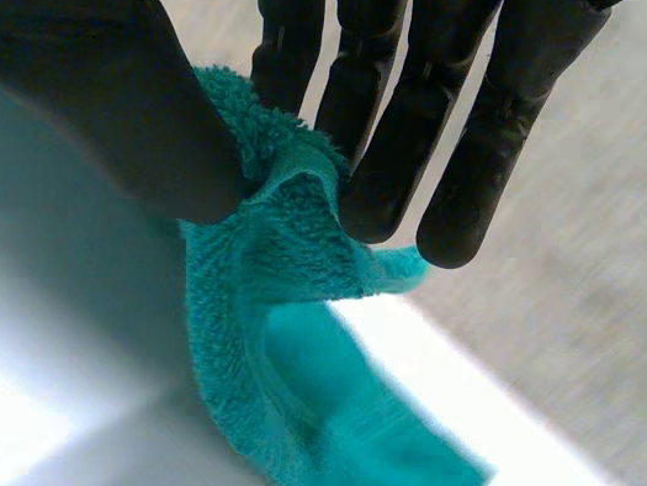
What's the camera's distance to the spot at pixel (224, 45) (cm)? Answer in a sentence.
Relative to the camera, the spot at pixel (224, 45) sits at a depth of 73.4 cm.

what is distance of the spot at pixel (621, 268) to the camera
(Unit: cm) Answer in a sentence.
From the lens, the spot at pixel (621, 268) is about 56.3 cm away.

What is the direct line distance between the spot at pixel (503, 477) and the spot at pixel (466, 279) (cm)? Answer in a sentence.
The segment joining the spot at pixel (503, 477) and the spot at pixel (466, 279) has a length of 25.7 cm.

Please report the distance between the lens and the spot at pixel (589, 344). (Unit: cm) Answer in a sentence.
From the lens, the spot at pixel (589, 344) is about 58.2 cm away.

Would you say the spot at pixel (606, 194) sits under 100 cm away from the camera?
Yes.

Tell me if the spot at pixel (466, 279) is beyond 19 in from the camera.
Yes.

